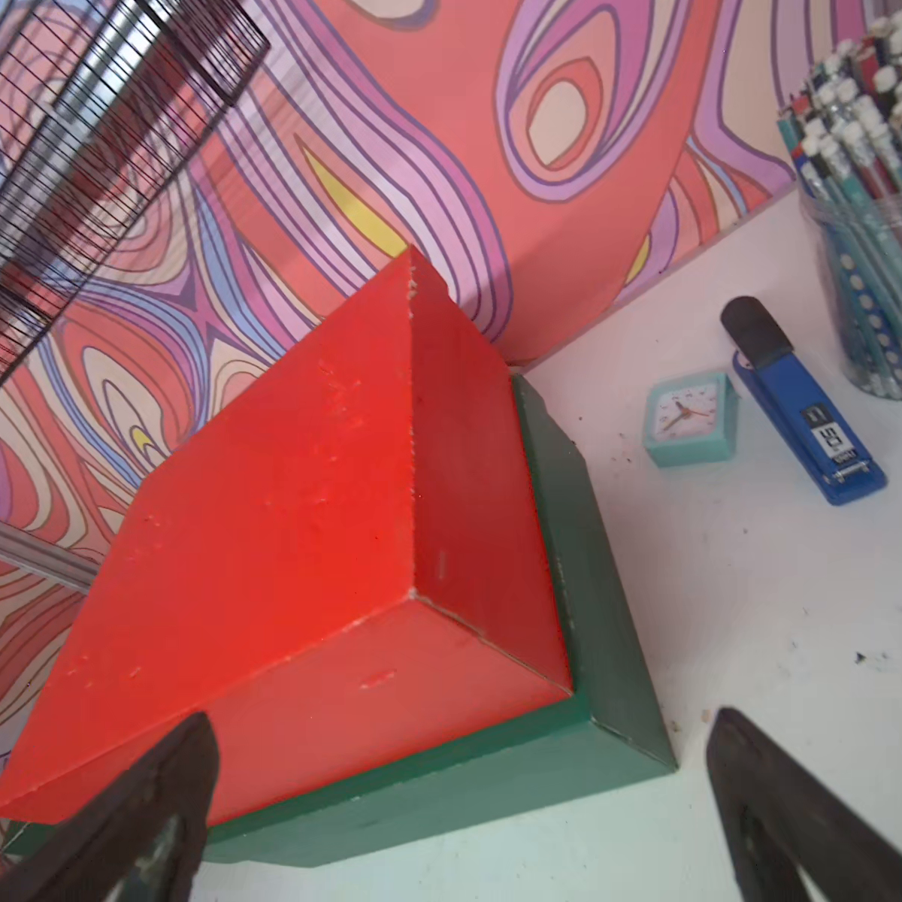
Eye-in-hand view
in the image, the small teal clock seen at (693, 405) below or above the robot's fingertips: above
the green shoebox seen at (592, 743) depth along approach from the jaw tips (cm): 10.0
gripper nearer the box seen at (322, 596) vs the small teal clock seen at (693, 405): box
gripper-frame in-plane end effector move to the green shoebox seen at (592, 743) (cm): 6.1 to the right; 14.3 down
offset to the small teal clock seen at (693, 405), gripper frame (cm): 17.9 to the right; 6.3 down; 31.8 forward
